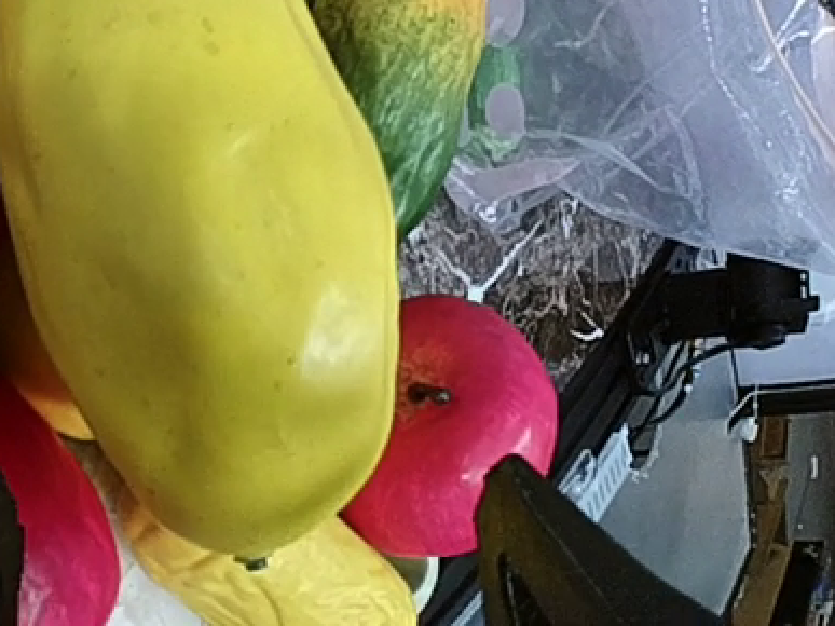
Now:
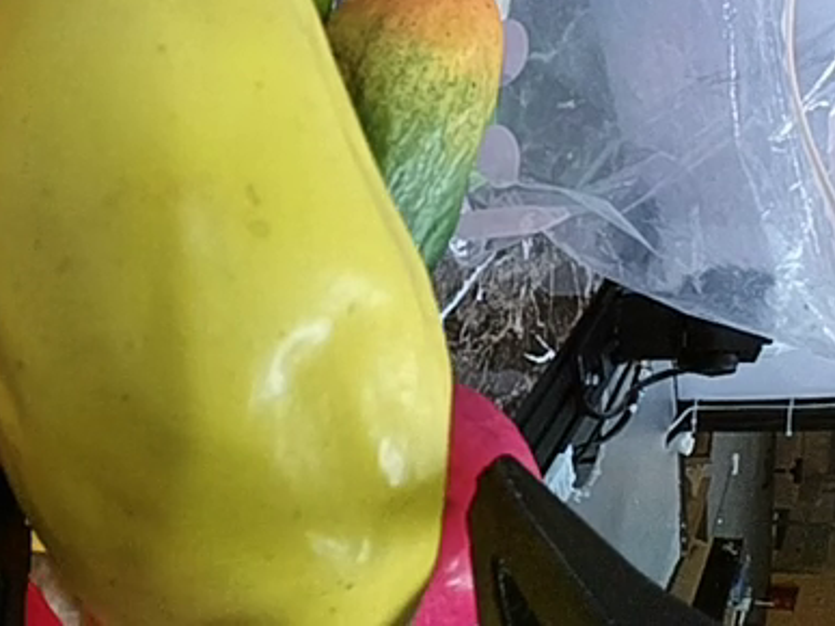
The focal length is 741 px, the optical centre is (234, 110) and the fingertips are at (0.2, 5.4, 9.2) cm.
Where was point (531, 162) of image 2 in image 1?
[536, 112]
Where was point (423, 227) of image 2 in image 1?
[420, 148]
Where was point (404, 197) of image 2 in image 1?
[397, 120]
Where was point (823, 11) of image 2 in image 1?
out of view
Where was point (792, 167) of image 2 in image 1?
[777, 95]
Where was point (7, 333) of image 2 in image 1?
[29, 133]
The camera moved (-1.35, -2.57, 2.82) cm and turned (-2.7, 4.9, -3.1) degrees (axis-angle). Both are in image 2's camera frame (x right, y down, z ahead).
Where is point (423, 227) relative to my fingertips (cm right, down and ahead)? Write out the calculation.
Match in image 1: (420, 148)
Lens distortion: small
Without the rotation = (420, 148) rotated by (2.7, -4.9, 3.1) degrees = (352, 121)
Parallax in y = 121 - 227 = -106 px
Pixels from centre = 121 - 110 = 11 px
Depth = (focal length * move down - pixels from centre * move ahead) / parallax = (741 * (-2.57) - 11 * 2.82) / (-106) = (-1904.37 - 31.02) / (-106) = -1935.39 / (-106) = 18.3 cm
Right of the camera ≈ 4.8 cm
Down from the camera ≈ 3.0 cm
From the fingertips = (right, down, depth) - fingertips = (4.8, 3.0, 18.3) - (0.2, 5.4, 9.2) = (4.6, -2.4, 9.1) cm
Would the fingertips close on that exact spot? no
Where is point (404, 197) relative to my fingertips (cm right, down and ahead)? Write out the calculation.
Match in image 1: (397, 120)
Lens distortion: small
Without the rotation = (397, 120) rotated by (2.7, -4.9, 3.1) degrees = (332, 92)
Parallax in y = 92 - 197 = -105 px
Pixels from centre = 92 - 110 = -18 px
Depth = (focal length * move down - pixels from centre * move ahead) / parallax = (741 * (-2.57) - (-18) * 2.82) / (-105) = (-1904.37 - (-50.76)) / (-105) = -1853.61 / (-105) = 17.7 cm
Right of the camera = (x - centre x) * depth / focal length = (404 - 234) * 17.7 / 741 = 4.1 cm
Down from the camera = (y - centre y) * depth / focal length = (197 - 110) * 17.7 / 741 = 2.1 cm
From the fingertips = (right, down, depth) - fingertips = (4.1, 2.1, 17.7) - (0.2, 5.4, 9.2) = (3.9, -3.3, 8.5) cm
Would the fingertips close on that exact spot? no
